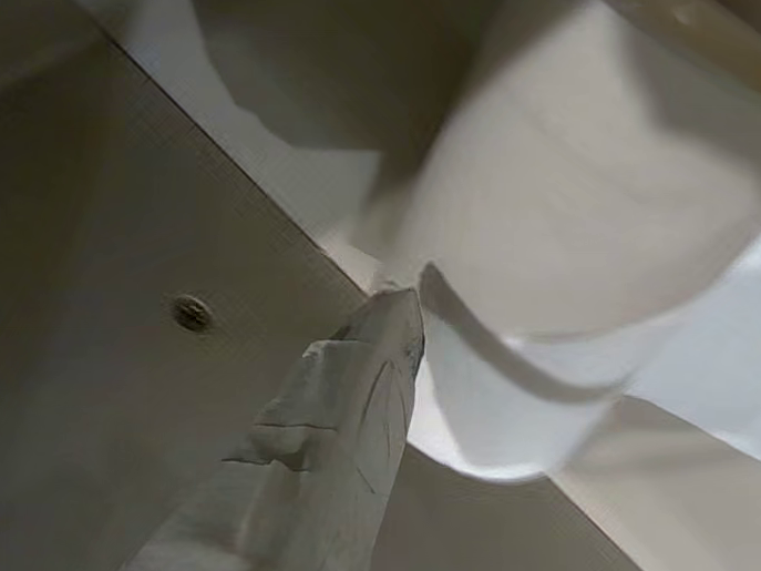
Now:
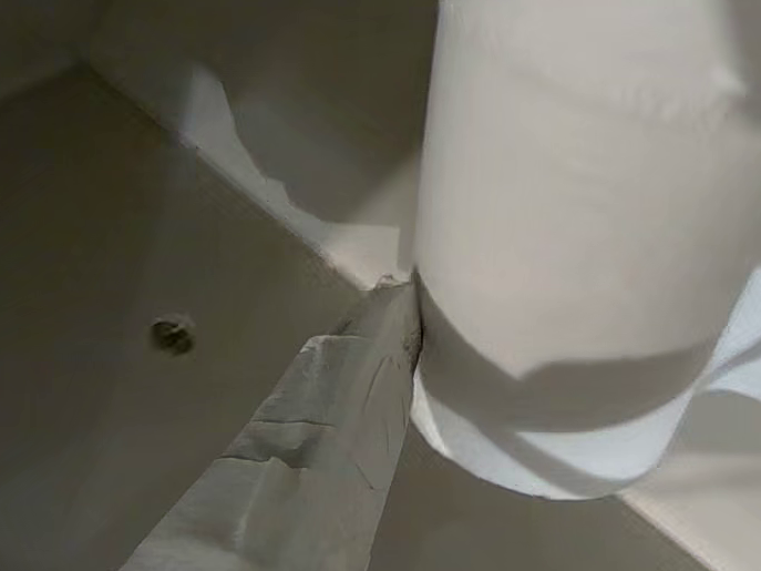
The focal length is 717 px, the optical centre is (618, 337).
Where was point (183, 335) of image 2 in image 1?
[202, 314]
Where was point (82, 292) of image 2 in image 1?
[117, 269]
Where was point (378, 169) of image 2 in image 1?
[388, 181]
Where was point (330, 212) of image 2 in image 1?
[335, 211]
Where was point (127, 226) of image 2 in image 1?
[155, 209]
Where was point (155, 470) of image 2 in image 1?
[179, 439]
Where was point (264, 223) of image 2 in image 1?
[270, 213]
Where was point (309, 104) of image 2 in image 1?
[335, 116]
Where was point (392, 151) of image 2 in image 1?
[405, 168]
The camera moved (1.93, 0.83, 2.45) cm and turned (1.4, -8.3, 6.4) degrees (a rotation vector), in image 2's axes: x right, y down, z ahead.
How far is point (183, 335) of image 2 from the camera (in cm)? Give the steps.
In image 1: (202, 314)
Lens distortion: small
Without the rotation = (202, 314) rotated by (-1.4, 8.3, -6.4) degrees = (332, 370)
Parallax in x = 332 - 183 = 149 px
Pixels from centre = 332 - 618 = -286 px
Depth = (focal length × move right - pixels from centre × move ahead) / parallax = (717 × 1.93 - (-286) × 2.45) / 149 = (1383.81 - (-700.7)) / 149 = 2084.51 / 149 = 14.0 cm
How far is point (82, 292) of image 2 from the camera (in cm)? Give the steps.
In image 1: (117, 269)
Lens distortion: small
Without the rotation = (117, 269) rotated by (-1.4, 8.3, -6.4) degrees = (256, 338)
Parallax in x = 256 - 82 = 174 px
Pixels from centre = 256 - 618 = -362 px
Depth = (focal length × move right - pixels from centre × move ahead) / parallax = (717 × 1.93 - (-362) × 2.45) / 174 = (1383.81 - (-886.9)) / 174 = 2270.71 / 174 = 13.1 cm
